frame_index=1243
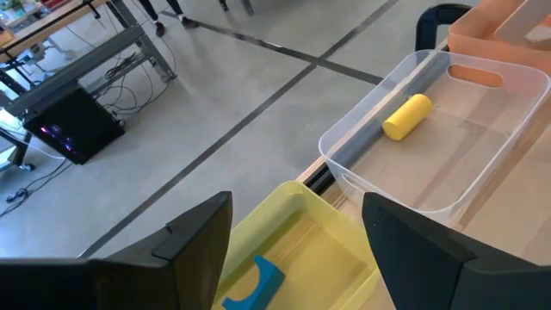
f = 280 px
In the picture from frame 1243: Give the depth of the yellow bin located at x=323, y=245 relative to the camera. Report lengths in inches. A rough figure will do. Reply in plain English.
Roughly 12 inches from the viewpoint.
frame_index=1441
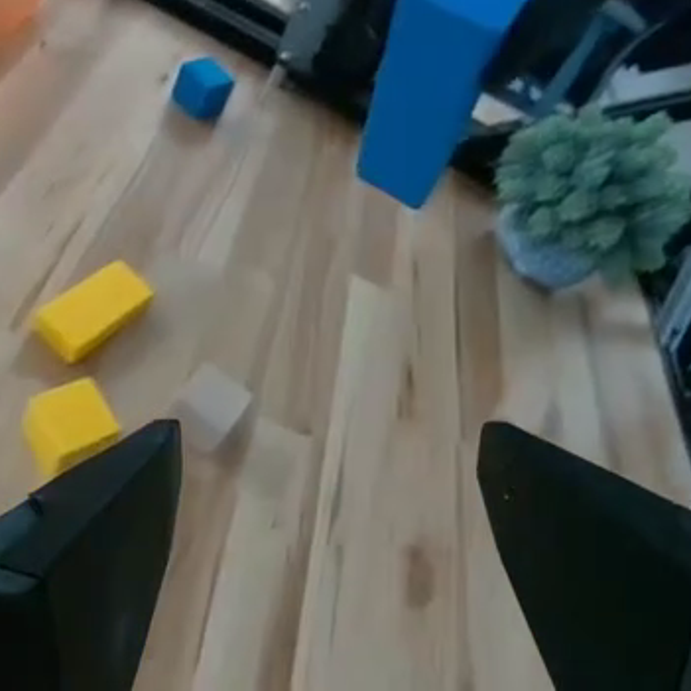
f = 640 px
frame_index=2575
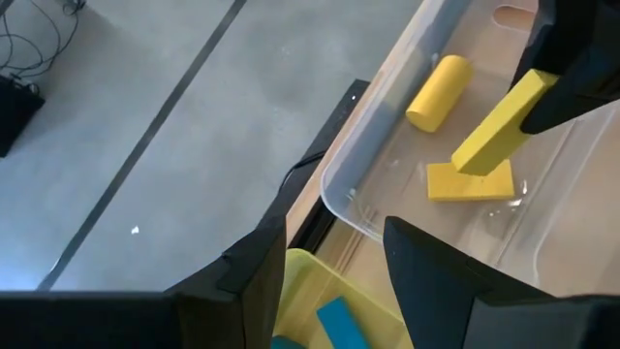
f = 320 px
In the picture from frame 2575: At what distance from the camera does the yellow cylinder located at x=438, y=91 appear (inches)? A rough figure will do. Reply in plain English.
10 inches from the camera.
